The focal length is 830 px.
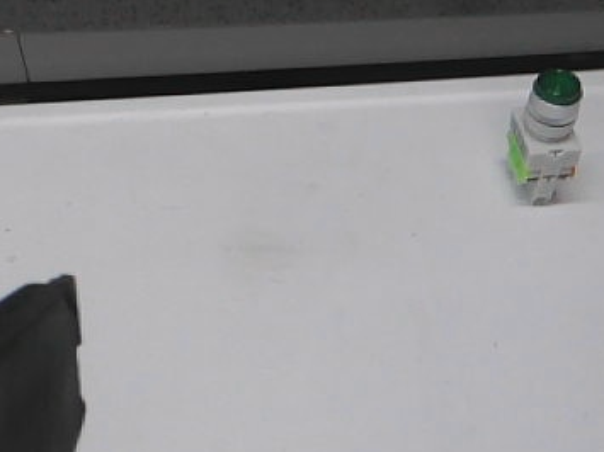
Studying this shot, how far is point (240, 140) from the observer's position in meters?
0.503

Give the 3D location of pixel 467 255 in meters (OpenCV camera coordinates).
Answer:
(0.090, 0.016, 0.454)

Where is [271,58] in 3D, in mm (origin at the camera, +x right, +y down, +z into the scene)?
(-20, -107, 526)

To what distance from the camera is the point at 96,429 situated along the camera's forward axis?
38.8 cm

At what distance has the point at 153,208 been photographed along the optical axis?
46.8 cm

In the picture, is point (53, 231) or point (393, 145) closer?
point (53, 231)

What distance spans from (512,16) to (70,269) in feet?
1.015

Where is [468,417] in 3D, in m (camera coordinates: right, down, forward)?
(0.078, 0.088, 0.395)

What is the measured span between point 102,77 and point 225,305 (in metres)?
0.183

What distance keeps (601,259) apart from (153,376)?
24.3cm

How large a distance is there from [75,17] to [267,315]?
19.8 centimetres

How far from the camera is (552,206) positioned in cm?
47.8

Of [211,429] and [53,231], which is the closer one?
[211,429]

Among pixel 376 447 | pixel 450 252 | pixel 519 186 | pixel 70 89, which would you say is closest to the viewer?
pixel 376 447

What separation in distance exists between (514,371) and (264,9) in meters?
0.241

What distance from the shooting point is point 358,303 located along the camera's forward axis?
1.418 ft

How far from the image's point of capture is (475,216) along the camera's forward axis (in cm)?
47.1

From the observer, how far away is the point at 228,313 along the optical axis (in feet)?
1.398

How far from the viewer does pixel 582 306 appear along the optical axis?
1.427ft

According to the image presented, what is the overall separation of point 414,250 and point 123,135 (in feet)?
0.613

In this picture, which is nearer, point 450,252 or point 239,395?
point 239,395

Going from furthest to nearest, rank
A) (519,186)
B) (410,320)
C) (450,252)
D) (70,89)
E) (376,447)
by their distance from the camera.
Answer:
(70,89) → (519,186) → (450,252) → (410,320) → (376,447)

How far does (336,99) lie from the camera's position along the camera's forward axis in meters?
0.528
